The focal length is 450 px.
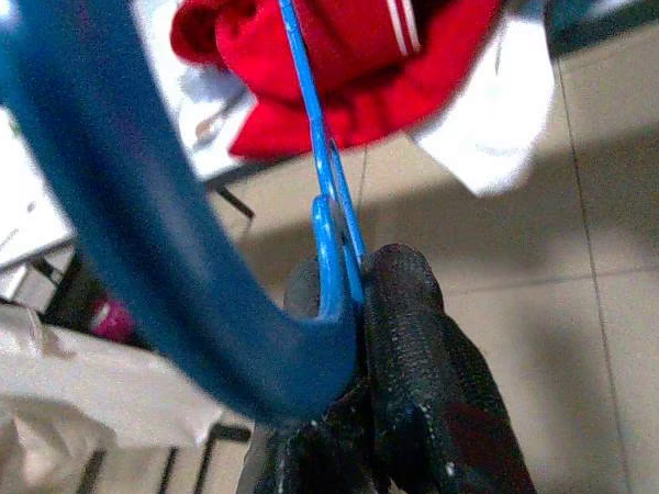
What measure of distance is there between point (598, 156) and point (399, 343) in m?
1.001

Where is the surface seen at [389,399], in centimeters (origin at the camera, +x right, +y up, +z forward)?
(0.8, -1.9, 5.7)

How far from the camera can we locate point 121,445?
101.5 cm

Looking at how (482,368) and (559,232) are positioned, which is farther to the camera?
(559,232)

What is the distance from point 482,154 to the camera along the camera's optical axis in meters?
0.170

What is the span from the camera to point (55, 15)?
3.1 centimetres

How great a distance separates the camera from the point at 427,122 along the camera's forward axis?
0.583 feet

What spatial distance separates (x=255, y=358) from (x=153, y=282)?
1.3 centimetres

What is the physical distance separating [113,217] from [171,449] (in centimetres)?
108.5

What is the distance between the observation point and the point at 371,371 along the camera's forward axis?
2.44 inches

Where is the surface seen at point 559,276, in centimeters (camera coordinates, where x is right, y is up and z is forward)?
(42.2, -5.4, 81.1)

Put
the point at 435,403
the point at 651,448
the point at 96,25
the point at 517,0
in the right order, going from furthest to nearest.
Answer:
the point at 651,448 → the point at 517,0 → the point at 435,403 → the point at 96,25

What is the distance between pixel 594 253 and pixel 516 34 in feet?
2.525

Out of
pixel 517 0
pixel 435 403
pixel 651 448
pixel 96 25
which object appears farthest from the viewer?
pixel 651 448

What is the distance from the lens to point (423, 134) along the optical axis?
7.00 inches

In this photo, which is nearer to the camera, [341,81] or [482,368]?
[482,368]

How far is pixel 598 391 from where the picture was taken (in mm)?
703

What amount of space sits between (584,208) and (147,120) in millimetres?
958

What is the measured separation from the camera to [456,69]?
0.168 m

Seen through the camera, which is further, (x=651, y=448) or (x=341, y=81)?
(x=651, y=448)

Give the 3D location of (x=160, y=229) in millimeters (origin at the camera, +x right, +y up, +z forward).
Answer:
(-14, 1, 36)

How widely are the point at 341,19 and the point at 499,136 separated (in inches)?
3.03

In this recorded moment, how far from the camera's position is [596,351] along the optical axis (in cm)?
73.1
